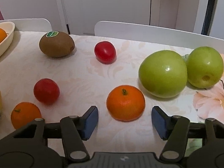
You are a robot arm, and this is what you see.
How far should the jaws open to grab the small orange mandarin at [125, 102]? ~3.9 centimeters
